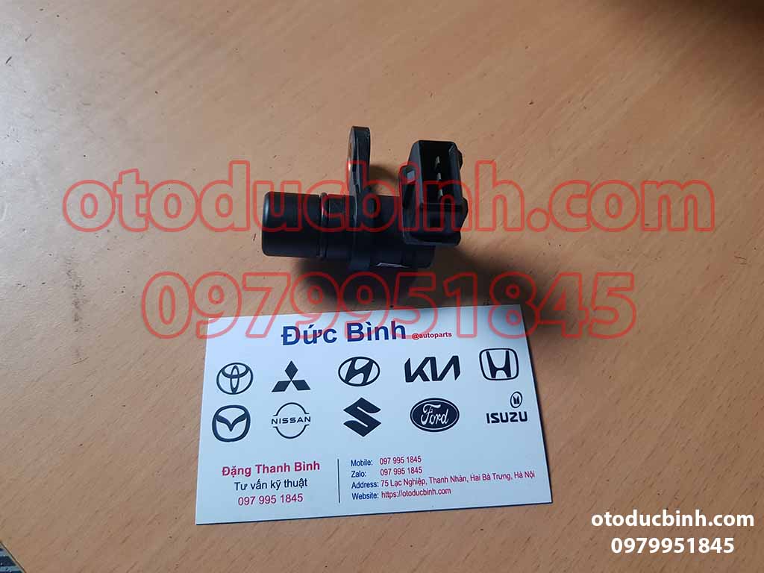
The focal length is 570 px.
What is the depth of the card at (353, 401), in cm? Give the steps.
Edges: (198, 429), (540, 412)
Physical span ~ 9.2 cm
Apparent span = sqrt((540 - 198)**2 + (429 - 412)**2) = 342 px
Distance = focal length * physical span / apparent span = 570 * 9.2 / 342 = 15.3 cm
